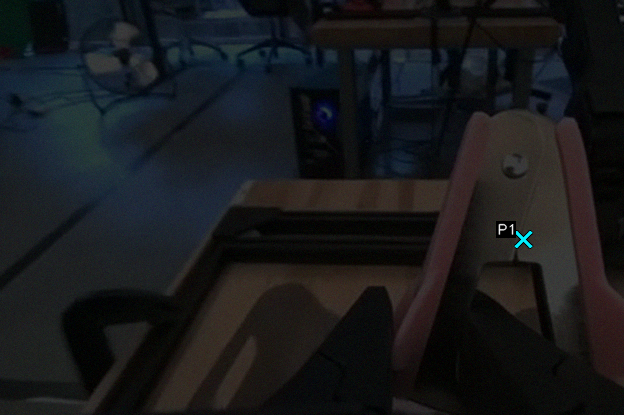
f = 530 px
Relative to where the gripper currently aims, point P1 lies 0.6 inches right and 0.7 inches up.
